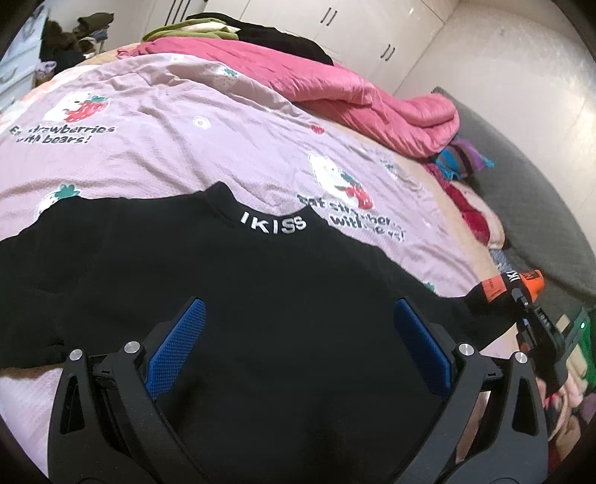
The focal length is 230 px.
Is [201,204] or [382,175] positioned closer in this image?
[201,204]

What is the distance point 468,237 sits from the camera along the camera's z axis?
766 millimetres

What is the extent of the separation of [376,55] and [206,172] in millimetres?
2707

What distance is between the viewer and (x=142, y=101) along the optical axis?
11.71 inches

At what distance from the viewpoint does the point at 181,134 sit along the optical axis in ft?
0.949

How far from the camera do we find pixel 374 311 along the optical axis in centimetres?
26.5

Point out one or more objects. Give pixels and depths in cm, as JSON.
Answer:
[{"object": "black sweater", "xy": [231, 283], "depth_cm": 20.3}]

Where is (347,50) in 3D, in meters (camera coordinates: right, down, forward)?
(0.529, -2.045, 1.790)

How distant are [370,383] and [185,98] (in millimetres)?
556

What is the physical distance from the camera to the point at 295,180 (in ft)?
1.255

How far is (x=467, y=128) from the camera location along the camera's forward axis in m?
1.190

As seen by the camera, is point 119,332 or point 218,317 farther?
point 218,317

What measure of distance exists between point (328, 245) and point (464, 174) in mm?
1289

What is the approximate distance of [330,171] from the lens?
0.460 metres

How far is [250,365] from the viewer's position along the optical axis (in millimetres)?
163

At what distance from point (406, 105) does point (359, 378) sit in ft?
4.598

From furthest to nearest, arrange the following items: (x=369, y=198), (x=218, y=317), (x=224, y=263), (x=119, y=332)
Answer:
(x=369, y=198)
(x=224, y=263)
(x=218, y=317)
(x=119, y=332)

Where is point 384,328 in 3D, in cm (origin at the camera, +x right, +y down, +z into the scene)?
(10.7, 10.7, 25.7)
